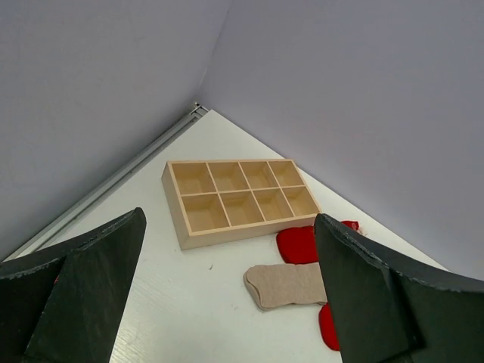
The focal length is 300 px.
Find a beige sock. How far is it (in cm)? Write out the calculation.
Location: (274, 285)
Endpoints: (282, 264), (286, 304)
Size in pixels = √((286 - 282)² + (304 - 264)²) = 40 px
Real size ≈ 7.5 cm
Distance from the camera = focal length × real size / size in pixels = 300 × 7.5 / 40 = 56.2 cm
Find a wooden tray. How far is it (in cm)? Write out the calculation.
Location: (222, 200)
Endpoints: (234, 160), (249, 238)
Size in pixels = √((249 - 234)² + (238 - 160)²) = 79 px
Real size ≈ 16.4 cm
Distance from the camera = focal length × real size / size in pixels = 300 × 16.4 / 79 = 62.3 cm
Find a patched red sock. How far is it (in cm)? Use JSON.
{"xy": [327, 325], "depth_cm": 53.0}
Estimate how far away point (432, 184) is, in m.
0.661
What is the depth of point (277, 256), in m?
0.591
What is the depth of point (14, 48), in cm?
25.1
